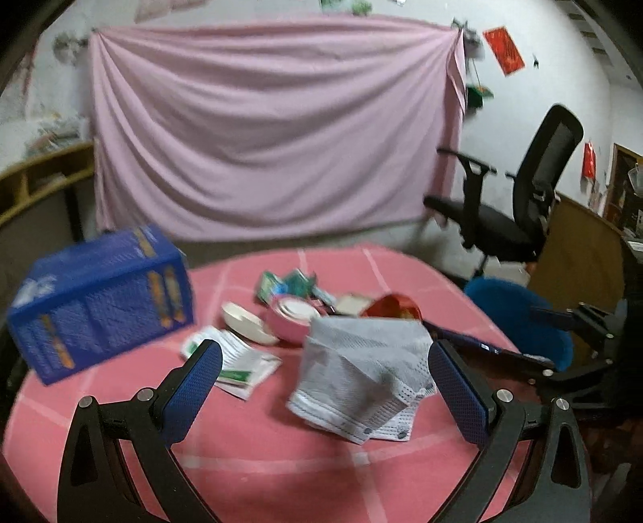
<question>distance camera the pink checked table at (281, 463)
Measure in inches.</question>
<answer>roughly 4.6 in</answer>
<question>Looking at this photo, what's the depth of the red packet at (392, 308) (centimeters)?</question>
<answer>roughly 20.5 cm</answer>
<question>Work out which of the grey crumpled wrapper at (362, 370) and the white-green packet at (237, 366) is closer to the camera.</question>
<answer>the grey crumpled wrapper</answer>
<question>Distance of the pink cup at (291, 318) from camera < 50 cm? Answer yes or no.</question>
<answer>yes</answer>
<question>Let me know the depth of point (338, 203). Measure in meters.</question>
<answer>roughly 1.093 m</answer>
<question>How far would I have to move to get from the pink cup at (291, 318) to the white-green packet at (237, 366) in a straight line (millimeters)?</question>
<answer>roughly 63 mm</answer>
